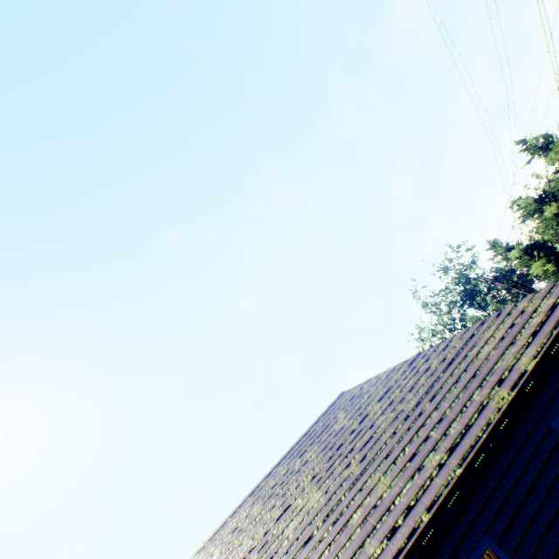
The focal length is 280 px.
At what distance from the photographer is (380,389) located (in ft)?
29.6

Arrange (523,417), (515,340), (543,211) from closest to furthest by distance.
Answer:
(523,417), (515,340), (543,211)

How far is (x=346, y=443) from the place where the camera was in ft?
26.0

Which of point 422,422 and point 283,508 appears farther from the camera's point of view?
point 283,508

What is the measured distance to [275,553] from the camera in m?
6.34

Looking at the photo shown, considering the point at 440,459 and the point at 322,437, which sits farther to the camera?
the point at 322,437

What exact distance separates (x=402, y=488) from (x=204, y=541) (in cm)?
813

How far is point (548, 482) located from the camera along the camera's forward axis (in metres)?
4.36

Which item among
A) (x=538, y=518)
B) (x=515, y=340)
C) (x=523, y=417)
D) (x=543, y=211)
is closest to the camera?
(x=538, y=518)

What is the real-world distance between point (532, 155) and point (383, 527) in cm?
2852

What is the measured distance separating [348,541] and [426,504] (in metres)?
1.70

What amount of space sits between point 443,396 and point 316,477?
4.04m

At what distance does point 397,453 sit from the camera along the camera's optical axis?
603 centimetres

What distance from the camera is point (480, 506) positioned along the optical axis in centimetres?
443

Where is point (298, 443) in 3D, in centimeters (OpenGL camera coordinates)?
(70, -612, -1045)

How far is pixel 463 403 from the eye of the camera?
5805 mm

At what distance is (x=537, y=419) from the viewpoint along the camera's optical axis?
16.1ft

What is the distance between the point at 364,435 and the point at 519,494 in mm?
3600

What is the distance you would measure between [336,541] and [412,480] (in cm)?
188

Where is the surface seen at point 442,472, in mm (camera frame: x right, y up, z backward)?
(2818, -3332, -4836)

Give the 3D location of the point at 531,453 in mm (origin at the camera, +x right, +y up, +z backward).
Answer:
(4187, -2896, -4645)

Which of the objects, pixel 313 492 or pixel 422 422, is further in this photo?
pixel 313 492

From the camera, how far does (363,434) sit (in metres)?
7.63
